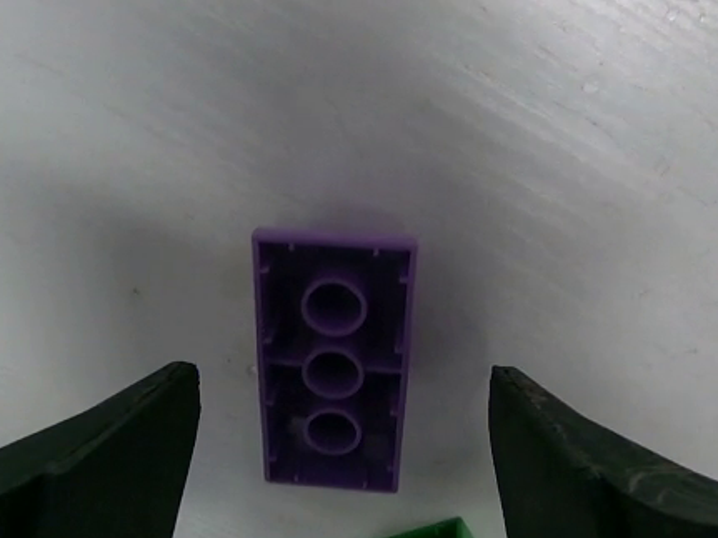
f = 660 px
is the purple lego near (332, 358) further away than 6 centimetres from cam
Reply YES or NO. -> YES
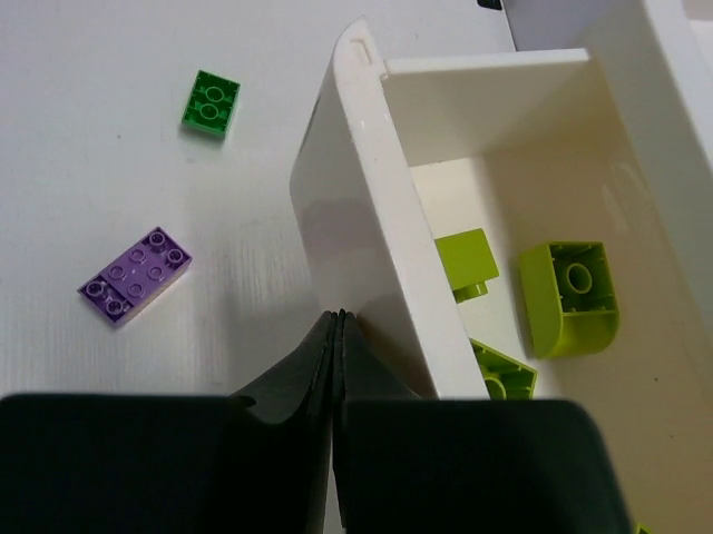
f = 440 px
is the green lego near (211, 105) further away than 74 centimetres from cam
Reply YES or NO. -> NO
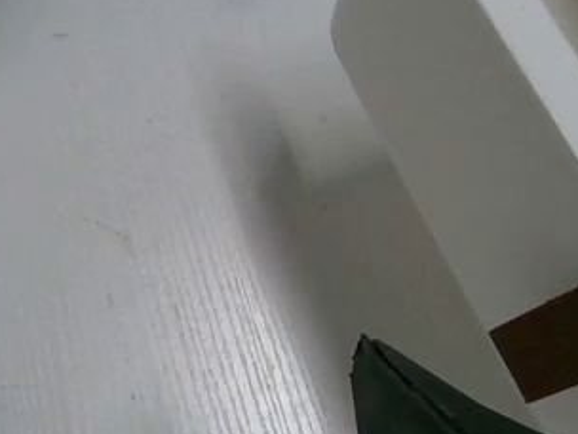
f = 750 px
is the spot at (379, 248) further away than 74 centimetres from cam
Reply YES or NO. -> NO
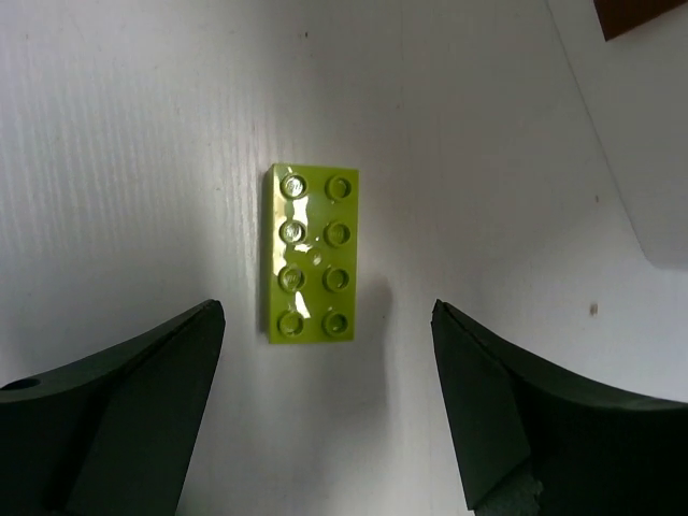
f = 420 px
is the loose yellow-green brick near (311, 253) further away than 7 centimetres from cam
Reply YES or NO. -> YES
